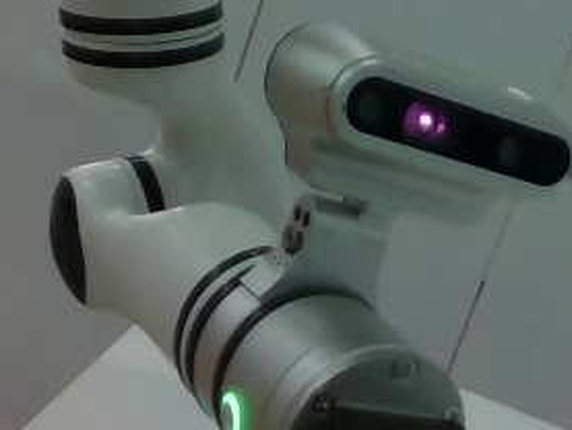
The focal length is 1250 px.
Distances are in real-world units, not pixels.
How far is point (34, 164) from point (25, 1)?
0.221 meters

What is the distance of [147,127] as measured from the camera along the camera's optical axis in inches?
66.19

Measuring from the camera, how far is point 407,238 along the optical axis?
1602mm

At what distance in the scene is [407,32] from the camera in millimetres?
1522

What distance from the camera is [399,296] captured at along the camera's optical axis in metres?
1.622

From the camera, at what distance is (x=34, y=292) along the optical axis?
1800 mm

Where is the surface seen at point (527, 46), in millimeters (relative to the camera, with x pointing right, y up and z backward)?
(287, 201, -1465)

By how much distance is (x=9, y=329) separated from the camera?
1.825 m

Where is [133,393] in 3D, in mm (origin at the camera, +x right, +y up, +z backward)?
(-72, -85, -625)

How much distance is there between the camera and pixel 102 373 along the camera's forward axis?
632 millimetres

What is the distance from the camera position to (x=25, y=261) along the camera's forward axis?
1793 millimetres

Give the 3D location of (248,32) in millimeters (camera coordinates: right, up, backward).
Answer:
(-48, 235, -1608)

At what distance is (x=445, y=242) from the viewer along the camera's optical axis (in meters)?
1.582
